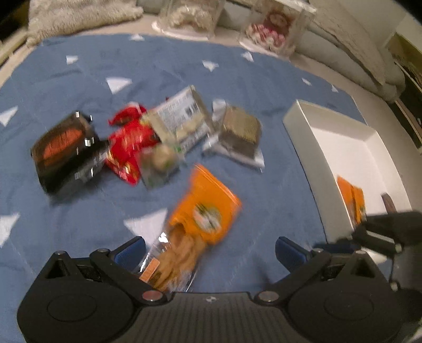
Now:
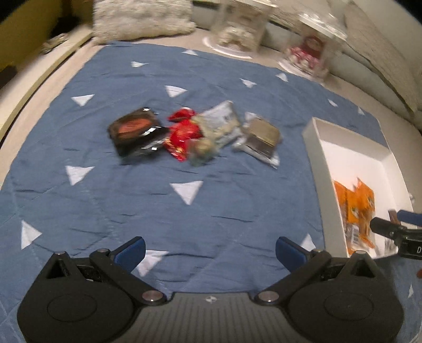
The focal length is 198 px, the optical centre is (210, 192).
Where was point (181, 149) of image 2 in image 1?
[130, 167]
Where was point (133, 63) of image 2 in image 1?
[68, 59]
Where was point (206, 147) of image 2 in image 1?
[165, 157]
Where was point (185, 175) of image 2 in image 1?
[143, 204]
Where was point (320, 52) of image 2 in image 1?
[286, 27]
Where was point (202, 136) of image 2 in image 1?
[158, 141]
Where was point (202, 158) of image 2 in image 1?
[162, 175]
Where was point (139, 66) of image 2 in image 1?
[75, 61]
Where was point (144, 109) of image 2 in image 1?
[75, 115]
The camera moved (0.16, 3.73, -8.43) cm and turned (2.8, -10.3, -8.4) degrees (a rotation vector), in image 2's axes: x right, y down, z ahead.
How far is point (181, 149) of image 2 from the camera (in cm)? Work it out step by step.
In image 1: (130, 167)
Lens distortion: too large to triangulate
Depth by eye ~ 27.6 cm
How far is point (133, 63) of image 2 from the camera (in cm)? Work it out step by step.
In image 1: (68, 59)
Lens distortion: too large to triangulate
Depth by eye ~ 35.0 cm
